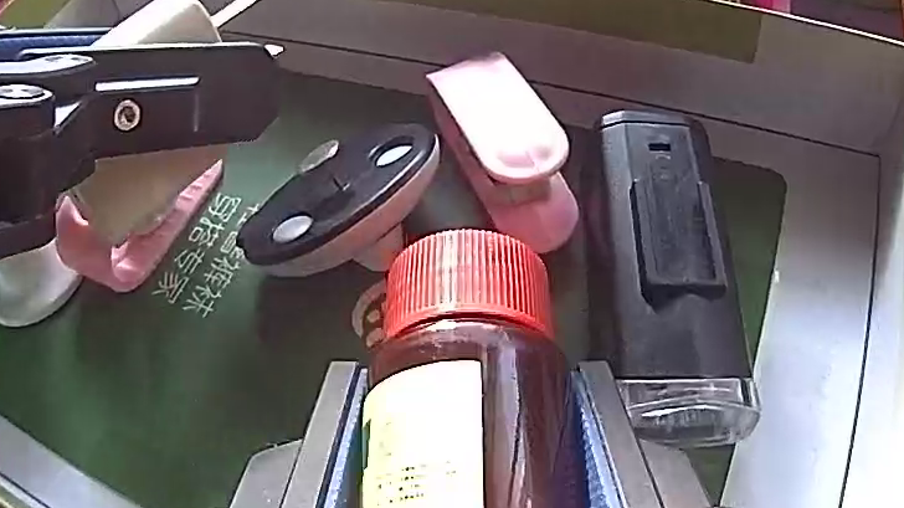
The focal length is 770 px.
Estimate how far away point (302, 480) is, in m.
0.09
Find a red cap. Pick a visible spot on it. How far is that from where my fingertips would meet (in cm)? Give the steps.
Where the fingertips would meet: pixel (466, 404), depth ≈ 12.9 cm
Red cap: pixel (462, 270), depth ≈ 11.4 cm
Forward = object depth - fingertip depth = 11.4 - 12.9 = -1.5 cm
Right of the fingertips ≈ -0.1 cm
Down from the fingertips ≈ -2.5 cm
Total distance = sqrt(forward^2 + right^2 + down^2) = sqrt((-1.5)^2 + (-0.1)^2 + (-2.5)^2) = 2.9 cm
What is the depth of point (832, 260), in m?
0.15
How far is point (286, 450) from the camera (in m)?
0.10
